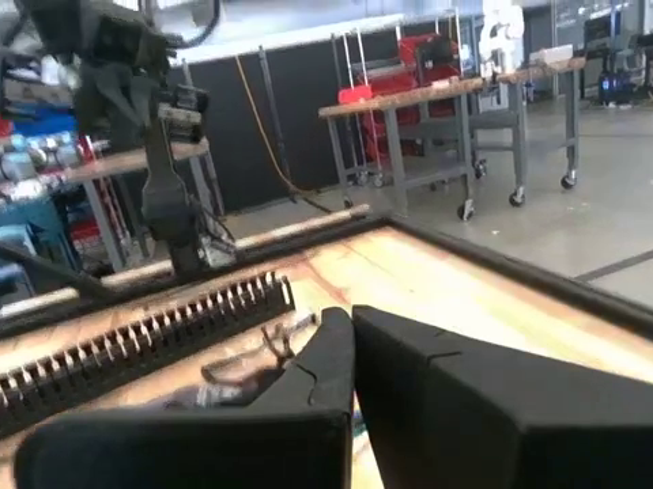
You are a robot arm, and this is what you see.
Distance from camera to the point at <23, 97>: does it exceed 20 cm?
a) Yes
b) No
a)
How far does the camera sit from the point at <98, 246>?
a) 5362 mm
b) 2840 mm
b)
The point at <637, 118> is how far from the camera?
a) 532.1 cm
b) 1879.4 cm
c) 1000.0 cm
a)
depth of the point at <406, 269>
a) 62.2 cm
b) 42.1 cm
a)
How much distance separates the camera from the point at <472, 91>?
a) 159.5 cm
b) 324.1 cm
b)
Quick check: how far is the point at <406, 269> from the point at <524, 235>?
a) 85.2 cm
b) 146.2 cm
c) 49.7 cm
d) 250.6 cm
d)
